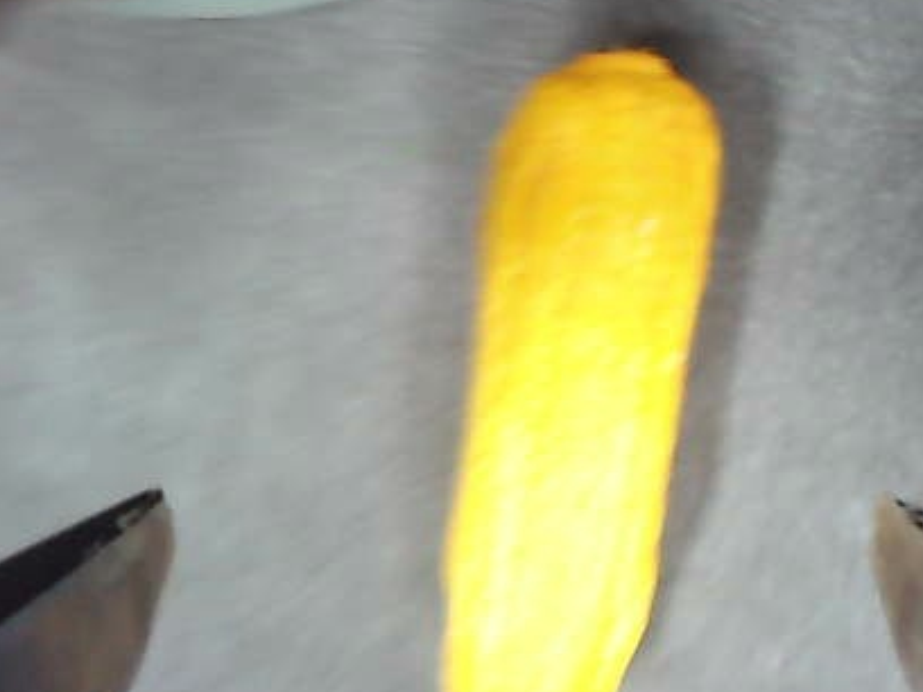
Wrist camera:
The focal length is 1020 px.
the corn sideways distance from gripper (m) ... right: 0.007
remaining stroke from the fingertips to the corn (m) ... 0.042
